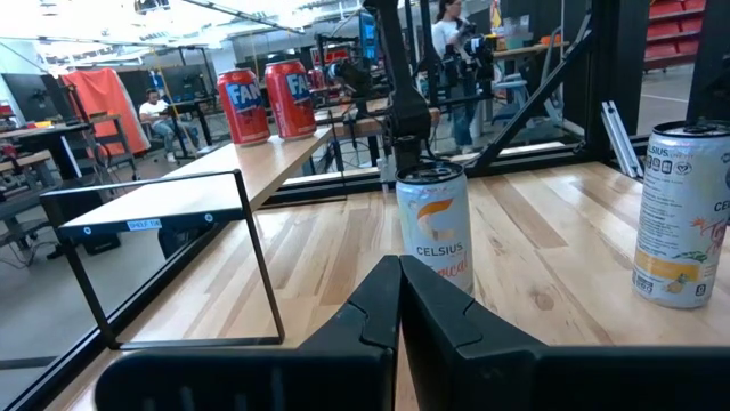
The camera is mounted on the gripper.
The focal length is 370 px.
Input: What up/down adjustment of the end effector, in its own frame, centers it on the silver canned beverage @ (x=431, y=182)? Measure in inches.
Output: Move the gripper 0.8 inches down.
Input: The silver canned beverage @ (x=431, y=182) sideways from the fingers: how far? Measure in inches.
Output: From here, 1.5 inches to the right.
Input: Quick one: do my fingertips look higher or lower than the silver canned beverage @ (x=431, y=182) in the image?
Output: The fingertips are lower in the image.
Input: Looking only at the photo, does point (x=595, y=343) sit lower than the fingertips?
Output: Yes.
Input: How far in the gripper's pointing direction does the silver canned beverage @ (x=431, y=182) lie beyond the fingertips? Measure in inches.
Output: Something like 6.8 inches.
